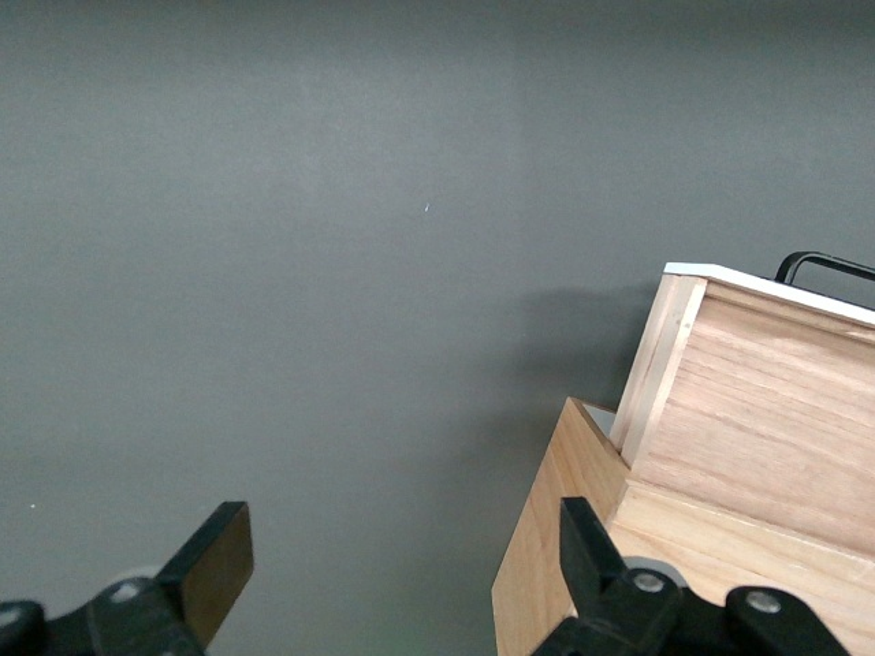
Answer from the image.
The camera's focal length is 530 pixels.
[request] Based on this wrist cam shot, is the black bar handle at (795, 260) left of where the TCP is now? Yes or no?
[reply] no
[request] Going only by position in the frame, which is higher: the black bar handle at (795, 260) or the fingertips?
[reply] the black bar handle at (795, 260)
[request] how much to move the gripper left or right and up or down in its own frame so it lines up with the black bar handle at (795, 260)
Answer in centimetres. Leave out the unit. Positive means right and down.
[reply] [28.1, -9.7]
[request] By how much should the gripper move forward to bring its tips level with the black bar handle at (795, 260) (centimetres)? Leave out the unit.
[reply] 24.9
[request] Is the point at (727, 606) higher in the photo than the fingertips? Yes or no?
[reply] no
